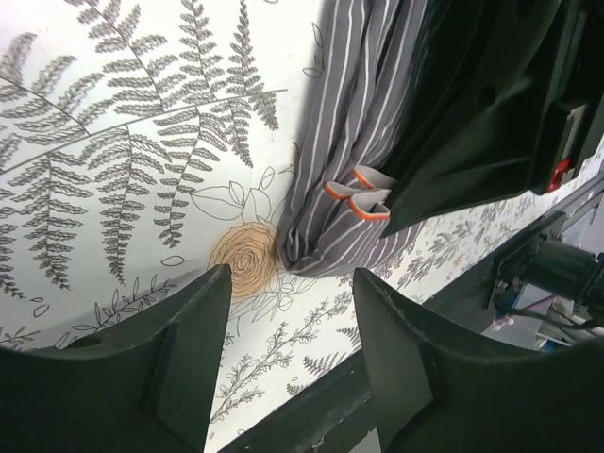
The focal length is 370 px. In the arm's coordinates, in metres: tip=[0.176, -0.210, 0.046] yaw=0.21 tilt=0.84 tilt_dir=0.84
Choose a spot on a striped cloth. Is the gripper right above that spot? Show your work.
Striped cloth: pixel (334, 221)
Spot straight below the gripper: (248, 249)
Gap right in the image ~ 0.031 m
Gap up in the image ~ 0.013 m
Image right, in the arm's axes = (cos(yaw), sin(yaw)) = (cos(0.21), sin(0.21)) = (0.978, 0.208)
Image up, in the arm's axes = (-sin(yaw), cos(yaw)) = (-0.208, 0.978)
Move = gap right * image right + gap up * image up = 0.031 * (0.978, 0.208) + 0.013 * (-0.208, 0.978) = (0.028, 0.019) m
Target = tip + move = (0.176, -0.210) + (0.028, 0.019) = (0.204, -0.191) m
Distance to move = sqrt(0.028**2 + 0.019**2) = 0.034 m
Lined up (within 0.02 m)? 0.034 >= 0.02, so no
